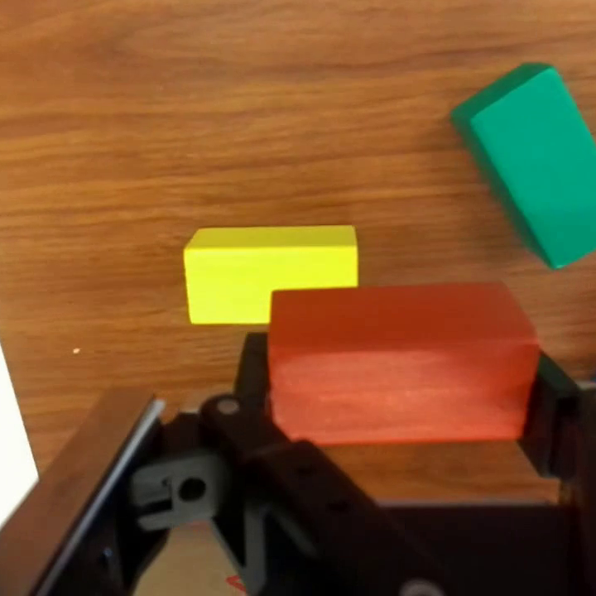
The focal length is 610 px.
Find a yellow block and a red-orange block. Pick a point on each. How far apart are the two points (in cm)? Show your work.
Yellow block: at (247, 261), depth ≈ 20.6 cm
Red-orange block: at (401, 362), depth ≈ 13.6 cm
Offset across the image ≈ 4.8 cm
Depth offset = 20.6 - 13.6 = 7.0 cm
Total distance = sqrt(offset across the image^2 + depth offset^2) = sqrt(4.8^2 + 7.0^2) = 8.5 cm
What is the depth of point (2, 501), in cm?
128.3
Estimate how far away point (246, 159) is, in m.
0.225
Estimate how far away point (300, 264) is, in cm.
20.5
